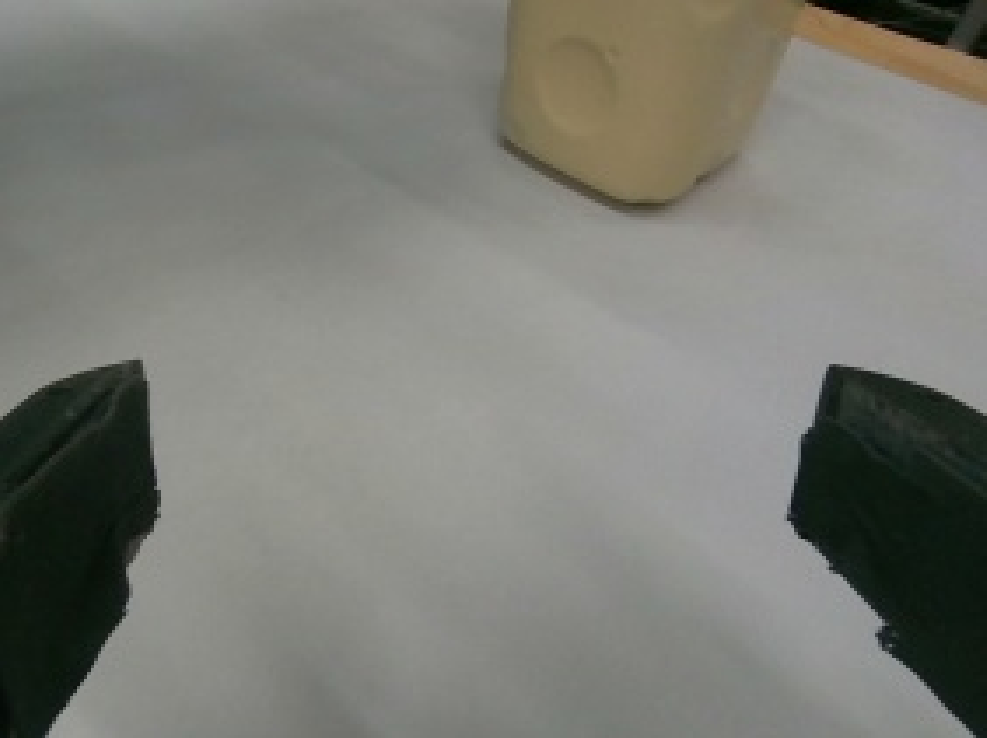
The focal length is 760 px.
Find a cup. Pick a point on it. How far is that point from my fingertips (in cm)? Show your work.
Where the fingertips would meet: pixel (458, 404), depth ≈ 11.2 cm
Cup: pixel (645, 57), depth ≈ 23.5 cm
Ahead = object depth - fingertip depth = 23.5 - 11.2 = 12.3 cm
Right of the fingertips ≈ 6.8 cm
Down from the fingertips ≈ -10.0 cm
Distance = sqrt(ahead^2 + right^2 + down^2) = sqrt(12.3^2 + 6.8^2 + (-10.0)^2) = 17.2 cm
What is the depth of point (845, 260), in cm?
26.3
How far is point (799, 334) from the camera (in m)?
0.239
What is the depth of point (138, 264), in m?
0.256
